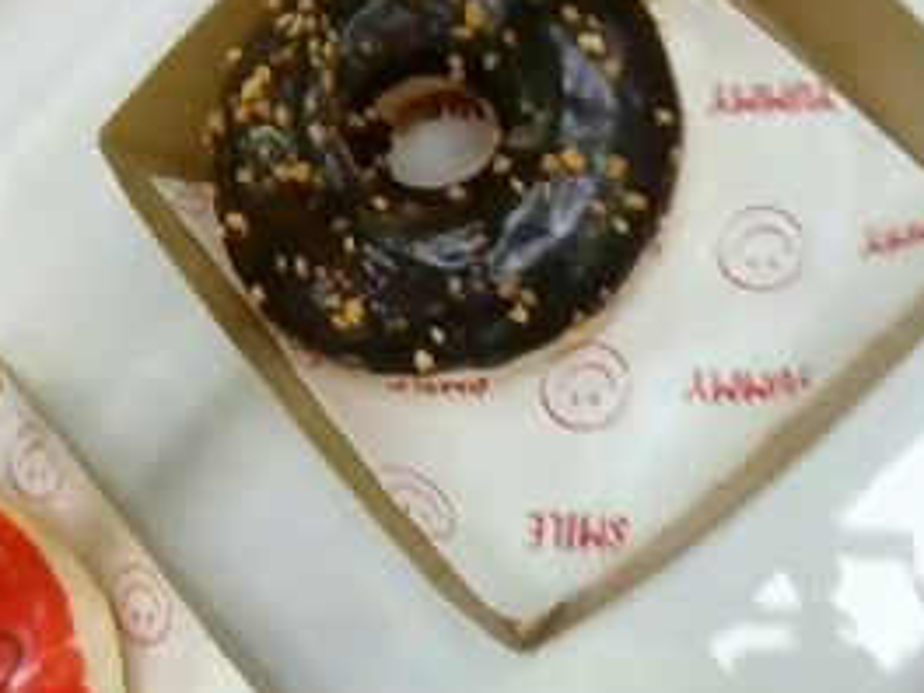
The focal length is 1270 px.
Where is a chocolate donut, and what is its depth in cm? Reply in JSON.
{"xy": [400, 278], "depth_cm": 22.9}
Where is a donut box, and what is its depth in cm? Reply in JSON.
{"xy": [477, 470], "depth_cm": 25.5}
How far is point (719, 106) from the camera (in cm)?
24.9
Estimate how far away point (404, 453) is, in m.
0.258
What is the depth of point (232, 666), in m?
0.256
